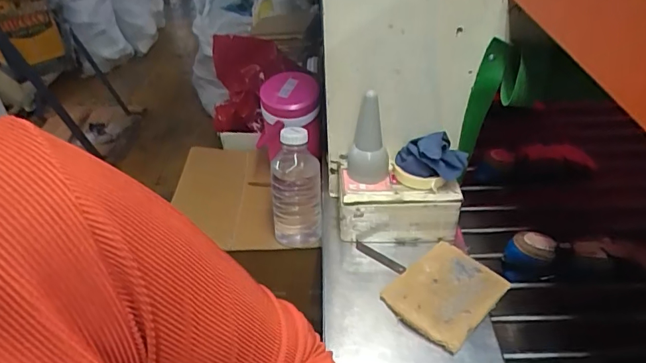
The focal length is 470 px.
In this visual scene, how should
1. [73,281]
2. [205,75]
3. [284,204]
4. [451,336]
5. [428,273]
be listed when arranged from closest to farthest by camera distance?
[73,281], [451,336], [428,273], [284,204], [205,75]

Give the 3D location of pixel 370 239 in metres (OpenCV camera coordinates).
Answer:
(0.080, 0.098, 0.794)

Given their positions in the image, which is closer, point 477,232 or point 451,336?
point 451,336

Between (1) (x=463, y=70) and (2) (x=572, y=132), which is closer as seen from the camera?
(1) (x=463, y=70)

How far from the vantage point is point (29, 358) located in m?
0.148

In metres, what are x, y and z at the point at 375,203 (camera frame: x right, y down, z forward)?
(0.085, 0.035, 0.756)

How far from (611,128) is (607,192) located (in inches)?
7.84

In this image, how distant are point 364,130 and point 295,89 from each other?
251mm

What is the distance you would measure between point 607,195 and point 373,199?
0.485 meters

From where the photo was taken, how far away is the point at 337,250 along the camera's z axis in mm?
796

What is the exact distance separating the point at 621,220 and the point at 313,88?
645 millimetres

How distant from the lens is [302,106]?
0.917 meters

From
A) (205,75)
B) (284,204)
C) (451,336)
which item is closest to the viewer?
(451,336)

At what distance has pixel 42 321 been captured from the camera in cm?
14.9

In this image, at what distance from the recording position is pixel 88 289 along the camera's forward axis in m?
0.163

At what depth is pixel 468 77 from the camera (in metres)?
0.759

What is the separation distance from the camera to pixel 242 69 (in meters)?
1.126

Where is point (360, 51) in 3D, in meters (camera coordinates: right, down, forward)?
(0.057, -0.198, 0.721)

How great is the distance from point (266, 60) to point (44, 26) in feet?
4.942

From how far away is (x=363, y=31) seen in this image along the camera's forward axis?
72.5 centimetres

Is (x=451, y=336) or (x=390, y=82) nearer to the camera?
(x=451, y=336)

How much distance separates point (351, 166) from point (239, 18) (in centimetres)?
193.2

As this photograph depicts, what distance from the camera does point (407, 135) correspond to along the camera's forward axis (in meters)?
0.867
